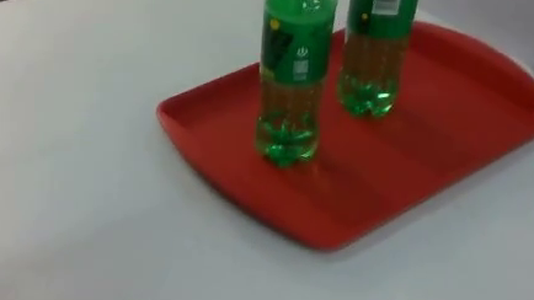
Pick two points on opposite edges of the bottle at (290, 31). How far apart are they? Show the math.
Actual size ≈ 5.7 cm
Opposite edges: (263, 28), (330, 37)
Size in pixels = √((330 − 263)² + (37 − 28)²) = 68 px
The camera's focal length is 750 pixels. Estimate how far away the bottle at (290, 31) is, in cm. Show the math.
Depth = focal length × actual size / size in pixels = 750 × 5.7 / 68 = 62.9 cm
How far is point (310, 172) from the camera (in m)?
0.709
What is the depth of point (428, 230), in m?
0.655
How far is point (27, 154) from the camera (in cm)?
73.7
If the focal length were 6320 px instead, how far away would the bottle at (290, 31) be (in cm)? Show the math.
Depth = focal length × actual size / size in pixels = 6320 × 5.7 / 68 = 529.8 cm
